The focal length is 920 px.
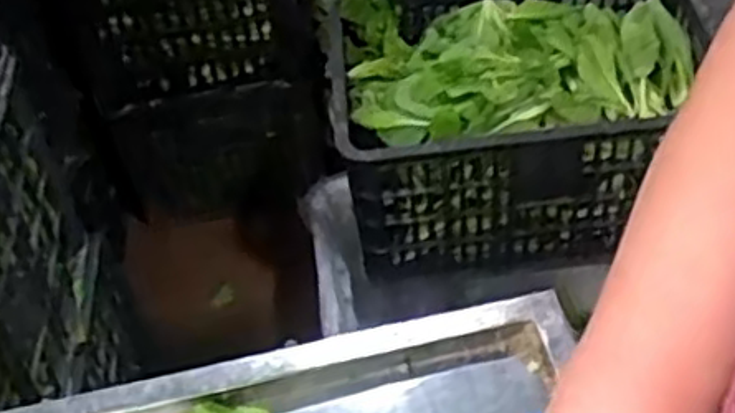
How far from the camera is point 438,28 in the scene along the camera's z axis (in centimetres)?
122.7

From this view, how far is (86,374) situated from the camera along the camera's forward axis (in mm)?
1123

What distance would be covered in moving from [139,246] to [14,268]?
49.0 cm

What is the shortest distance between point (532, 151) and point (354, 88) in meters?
0.255

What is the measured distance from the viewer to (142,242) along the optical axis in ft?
4.736

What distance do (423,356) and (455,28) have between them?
0.708m

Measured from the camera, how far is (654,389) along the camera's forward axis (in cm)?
32.1

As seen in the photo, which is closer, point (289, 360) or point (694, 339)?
point (694, 339)

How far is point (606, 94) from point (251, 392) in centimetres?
70.4

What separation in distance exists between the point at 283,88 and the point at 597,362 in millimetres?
1103

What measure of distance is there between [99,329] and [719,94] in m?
0.988

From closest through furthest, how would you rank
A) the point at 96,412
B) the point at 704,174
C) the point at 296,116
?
the point at 704,174 → the point at 96,412 → the point at 296,116

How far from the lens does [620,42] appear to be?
1136 millimetres

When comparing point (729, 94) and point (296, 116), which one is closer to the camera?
point (729, 94)

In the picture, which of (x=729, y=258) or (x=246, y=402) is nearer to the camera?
(x=729, y=258)

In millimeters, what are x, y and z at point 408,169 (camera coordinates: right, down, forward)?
(49, -44, 1073)

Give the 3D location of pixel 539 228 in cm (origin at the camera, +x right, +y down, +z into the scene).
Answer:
(22.3, 2.8, 119.0)

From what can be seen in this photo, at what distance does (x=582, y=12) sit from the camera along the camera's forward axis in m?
1.209

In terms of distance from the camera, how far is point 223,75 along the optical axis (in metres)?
1.358

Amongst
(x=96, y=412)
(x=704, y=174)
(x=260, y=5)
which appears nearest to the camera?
(x=704, y=174)

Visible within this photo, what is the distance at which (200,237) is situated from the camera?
4.816ft

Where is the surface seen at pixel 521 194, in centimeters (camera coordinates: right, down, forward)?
(18.9, -1.6, 112.6)

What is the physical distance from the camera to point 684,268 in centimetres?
33.9
